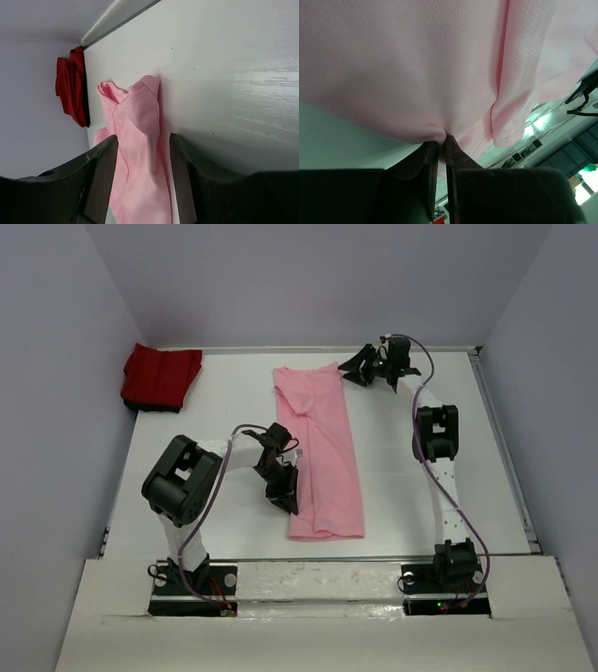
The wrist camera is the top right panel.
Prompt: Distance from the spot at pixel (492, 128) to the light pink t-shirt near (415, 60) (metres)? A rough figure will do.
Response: Approx. 0.13 m

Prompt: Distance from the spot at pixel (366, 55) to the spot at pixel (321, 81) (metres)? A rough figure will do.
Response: Approx. 0.02 m

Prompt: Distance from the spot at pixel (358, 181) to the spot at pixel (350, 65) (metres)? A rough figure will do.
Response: Approx. 0.05 m

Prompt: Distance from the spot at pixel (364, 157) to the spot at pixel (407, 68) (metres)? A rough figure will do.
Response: Approx. 0.07 m

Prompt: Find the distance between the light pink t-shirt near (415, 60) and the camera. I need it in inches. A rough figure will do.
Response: Approx. 3 in

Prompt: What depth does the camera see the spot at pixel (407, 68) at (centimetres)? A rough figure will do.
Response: Approx. 8 cm

